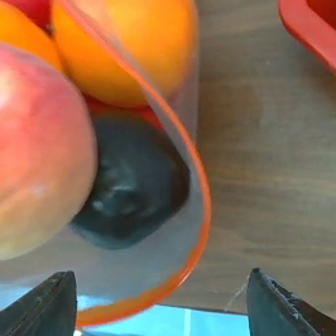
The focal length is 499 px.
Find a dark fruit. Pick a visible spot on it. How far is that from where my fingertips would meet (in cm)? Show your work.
Where the fingertips would meet: pixel (159, 282), depth ≈ 14.9 cm
Dark fruit: pixel (129, 200), depth ≈ 19.7 cm
Ahead = object depth - fingertip depth = 19.7 - 14.9 = 4.8 cm
Right of the fingertips ≈ -1.2 cm
Down from the fingertips ≈ -2.7 cm
Total distance = √(ahead² + right² + down²) = √(4.8² + (-1.2)² + (-2.7)²) = 5.6 cm
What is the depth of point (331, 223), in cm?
31.6
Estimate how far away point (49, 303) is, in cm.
11.7
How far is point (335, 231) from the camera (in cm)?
31.5
